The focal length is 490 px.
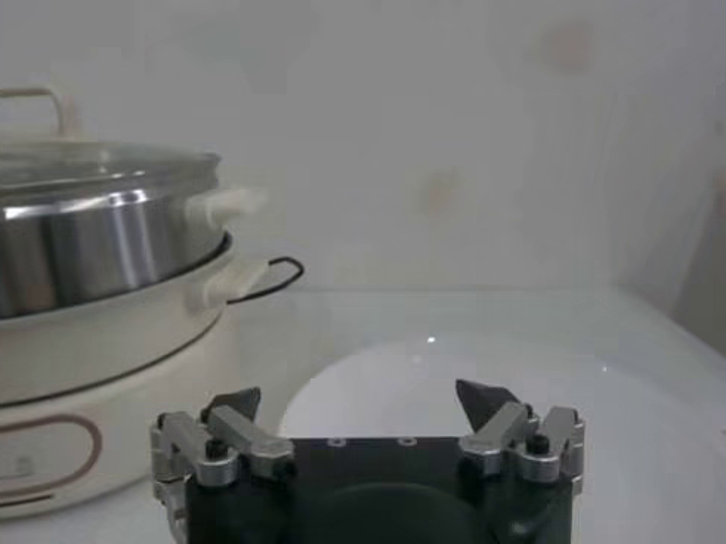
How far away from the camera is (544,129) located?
0.652 meters

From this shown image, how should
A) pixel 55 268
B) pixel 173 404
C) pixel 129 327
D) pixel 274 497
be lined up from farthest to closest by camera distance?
pixel 173 404, pixel 129 327, pixel 55 268, pixel 274 497

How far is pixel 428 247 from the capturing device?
0.699 meters

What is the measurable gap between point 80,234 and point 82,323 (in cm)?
5.5

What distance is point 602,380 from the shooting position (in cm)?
44.0

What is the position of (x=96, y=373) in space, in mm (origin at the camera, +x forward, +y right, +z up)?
(310, -174, -66)

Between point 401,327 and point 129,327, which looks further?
point 401,327

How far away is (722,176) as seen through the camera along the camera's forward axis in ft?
2.231

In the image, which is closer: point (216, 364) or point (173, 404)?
point (173, 404)

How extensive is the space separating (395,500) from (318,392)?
0.304 meters

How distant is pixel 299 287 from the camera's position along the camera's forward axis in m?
0.716

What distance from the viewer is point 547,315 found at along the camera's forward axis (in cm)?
62.6

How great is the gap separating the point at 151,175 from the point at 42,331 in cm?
11.9

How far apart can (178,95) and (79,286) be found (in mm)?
421

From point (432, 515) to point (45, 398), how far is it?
0.933 ft

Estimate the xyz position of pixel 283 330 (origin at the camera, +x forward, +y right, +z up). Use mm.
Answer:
(602, -99, -72)

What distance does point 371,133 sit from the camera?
647mm

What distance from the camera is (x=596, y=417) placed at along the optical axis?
0.411m

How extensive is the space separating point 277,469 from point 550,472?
80 mm

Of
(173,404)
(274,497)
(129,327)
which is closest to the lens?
(274,497)

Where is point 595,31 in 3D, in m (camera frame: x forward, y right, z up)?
(0.616, 0.285, 0.295)

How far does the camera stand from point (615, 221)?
0.695 meters
